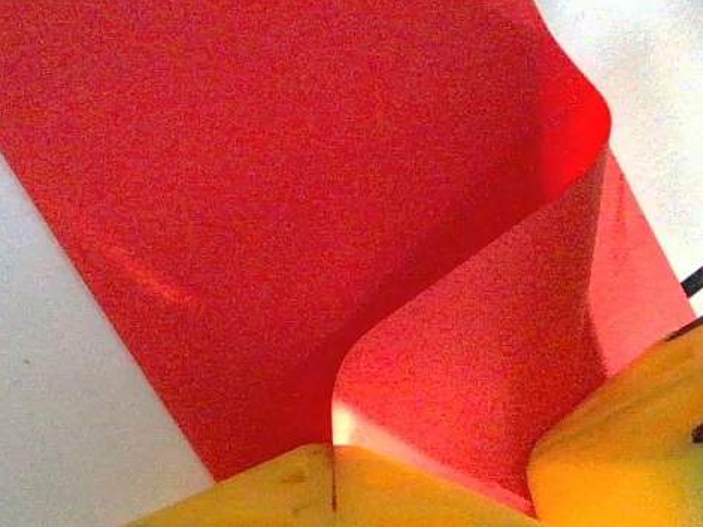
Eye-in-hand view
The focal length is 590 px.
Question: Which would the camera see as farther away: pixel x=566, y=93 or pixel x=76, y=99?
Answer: Of pixel x=566, y=93 and pixel x=76, y=99, the more remote from the camera is pixel x=566, y=93.

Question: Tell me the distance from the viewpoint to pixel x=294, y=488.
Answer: Pixel x=294, y=488 sits 76 mm from the camera.

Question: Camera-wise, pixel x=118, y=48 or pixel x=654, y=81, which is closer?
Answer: From the camera's viewpoint, the closer of pixel x=118, y=48 and pixel x=654, y=81 is pixel x=118, y=48.

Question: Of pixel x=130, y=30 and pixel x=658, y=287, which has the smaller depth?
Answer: Looking at pixel x=130, y=30 and pixel x=658, y=287, what sits nearer the lens is pixel x=130, y=30.

